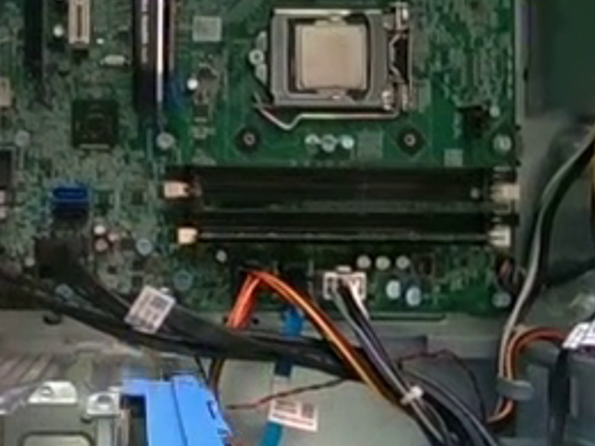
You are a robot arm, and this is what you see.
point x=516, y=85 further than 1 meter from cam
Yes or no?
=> No.
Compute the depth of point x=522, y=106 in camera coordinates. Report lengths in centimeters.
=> It's 45.5 centimeters away.
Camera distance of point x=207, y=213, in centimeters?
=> I'd estimate 40.9 centimeters.
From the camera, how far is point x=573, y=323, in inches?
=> The depth is 17.9 inches.
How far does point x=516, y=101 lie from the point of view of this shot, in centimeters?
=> I'd say 45.4 centimeters.
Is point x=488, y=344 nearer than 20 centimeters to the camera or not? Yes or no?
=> No.
